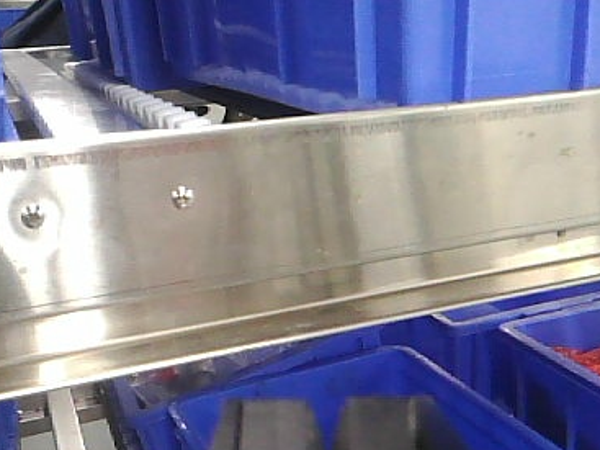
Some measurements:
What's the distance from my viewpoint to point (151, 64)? 0.83 m
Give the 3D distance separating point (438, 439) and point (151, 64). 0.77 m
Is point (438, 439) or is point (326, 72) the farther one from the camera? point (326, 72)
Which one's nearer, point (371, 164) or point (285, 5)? point (371, 164)
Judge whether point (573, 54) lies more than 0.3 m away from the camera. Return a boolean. true
